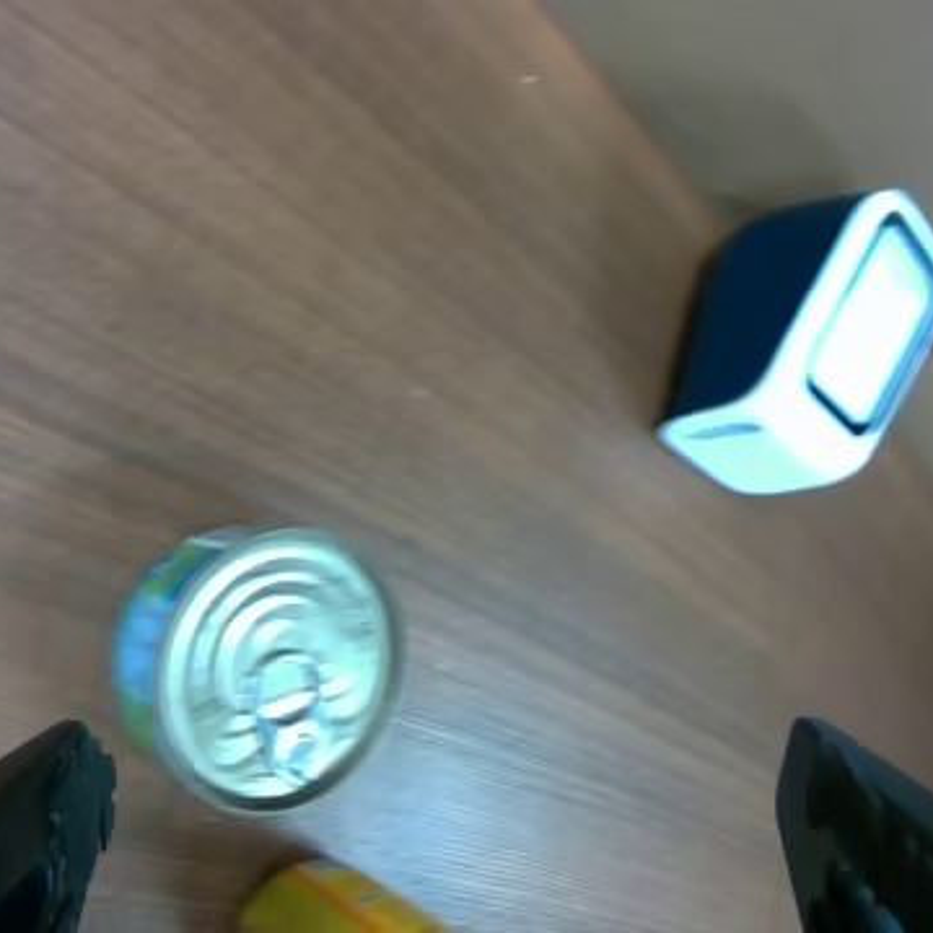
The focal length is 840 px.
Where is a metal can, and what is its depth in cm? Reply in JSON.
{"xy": [263, 633], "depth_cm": 21.9}
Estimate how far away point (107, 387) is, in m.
0.23
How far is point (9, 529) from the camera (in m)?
0.21
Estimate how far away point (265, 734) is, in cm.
21.9
